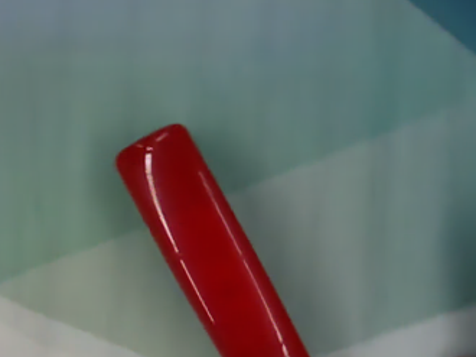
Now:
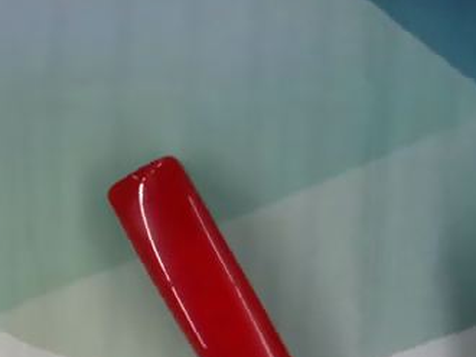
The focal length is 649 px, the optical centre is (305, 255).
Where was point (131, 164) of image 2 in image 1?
[139, 132]
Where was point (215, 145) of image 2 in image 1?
[216, 107]
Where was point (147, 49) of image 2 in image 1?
[138, 18]
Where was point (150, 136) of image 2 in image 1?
[151, 106]
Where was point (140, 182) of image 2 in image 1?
[147, 151]
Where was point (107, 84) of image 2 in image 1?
[103, 58]
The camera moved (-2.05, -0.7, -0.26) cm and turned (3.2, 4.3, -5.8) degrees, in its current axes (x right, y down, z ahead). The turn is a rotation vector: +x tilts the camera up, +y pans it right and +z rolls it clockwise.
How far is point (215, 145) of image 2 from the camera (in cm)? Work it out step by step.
Same point in image 1: (216, 107)
Lens distortion: small
With the camera's turn undone = (216, 107) rotated by (-3.2, -4.3, 5.8) degrees = (181, 132)
Parallax in x = 181 - 215 = -34 px
Pixels from centre = 181 - 305 = -124 px
Depth = (focal length × move right - pixels from centre × move ahead) / parallax = (649 × (-2.05) - (-124) × (-0.26)) / (-34) = (-1330.45 - 32.24) / (-34) = -1362.69 / (-34) = 40.1 cm
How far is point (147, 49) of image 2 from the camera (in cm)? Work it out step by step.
Same point in image 1: (138, 18)
Lens distortion: small
With the camera's turn undone = (138, 18) rotated by (-3.2, -4.3, 5.8) degrees = (112, 36)
Parallax in x = 112 - 147 = -35 px
Pixels from centre = 112 - 305 = -193 px
Depth = (focal length × move right - pixels from centre × move ahead) / parallax = (649 × (-2.05) - (-193) × (-0.26)) / (-35) = (-1330.45 - 50.18) / (-35) = -1380.63 / (-35) = 39.4 cm
